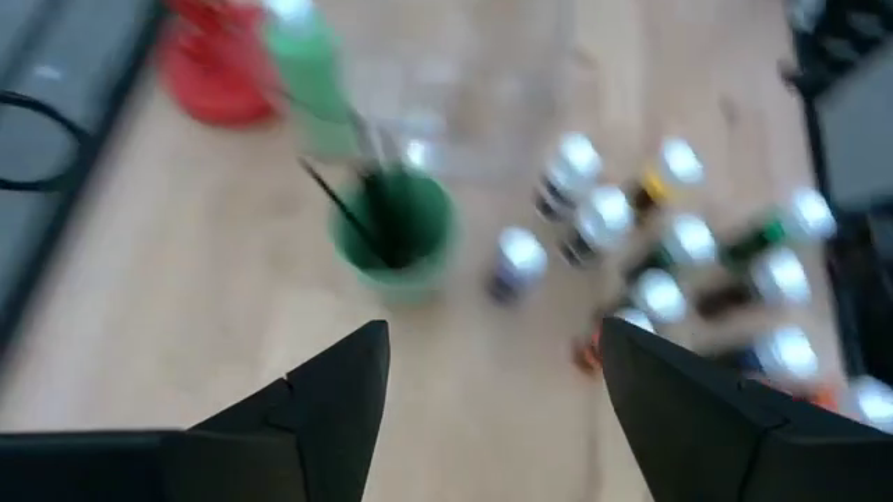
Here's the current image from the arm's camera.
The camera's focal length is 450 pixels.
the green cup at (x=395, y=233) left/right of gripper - Left.
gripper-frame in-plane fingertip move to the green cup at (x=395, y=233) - 0.05 m to the left, 0.05 m down.
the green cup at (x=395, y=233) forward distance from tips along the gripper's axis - 0.24 m.
